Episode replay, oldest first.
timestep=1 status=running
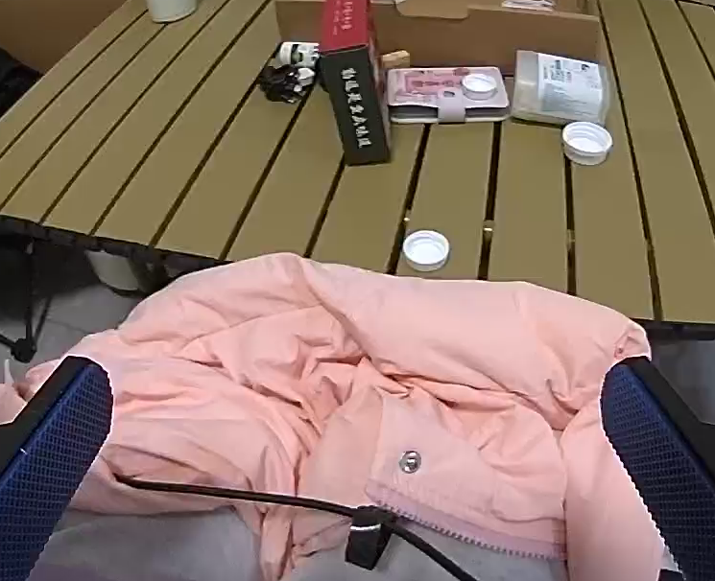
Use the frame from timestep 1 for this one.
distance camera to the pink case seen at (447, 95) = 47.3 centimetres
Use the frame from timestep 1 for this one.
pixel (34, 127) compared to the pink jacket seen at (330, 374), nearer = the pink jacket seen at (330, 374)
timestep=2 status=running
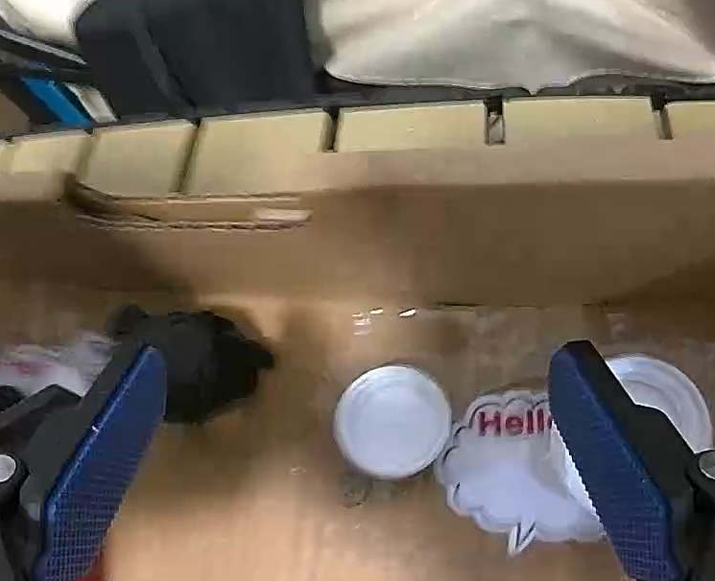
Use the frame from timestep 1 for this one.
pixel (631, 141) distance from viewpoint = 45.6 centimetres
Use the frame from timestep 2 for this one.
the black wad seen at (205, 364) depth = 16.1 centimetres
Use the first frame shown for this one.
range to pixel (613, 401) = 10.9 centimetres
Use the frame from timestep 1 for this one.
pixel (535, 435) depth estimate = 27.8 centimetres
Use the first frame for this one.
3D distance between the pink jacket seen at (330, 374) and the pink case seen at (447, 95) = 27.3 centimetres
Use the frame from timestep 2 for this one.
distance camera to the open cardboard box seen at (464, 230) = 13.0 centimetres
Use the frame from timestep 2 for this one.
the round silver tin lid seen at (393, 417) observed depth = 15.5 centimetres
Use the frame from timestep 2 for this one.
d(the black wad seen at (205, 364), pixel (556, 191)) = 10.3 centimetres
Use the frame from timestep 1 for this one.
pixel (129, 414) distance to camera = 29.9 centimetres
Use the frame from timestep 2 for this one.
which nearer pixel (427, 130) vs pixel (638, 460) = pixel (638, 460)
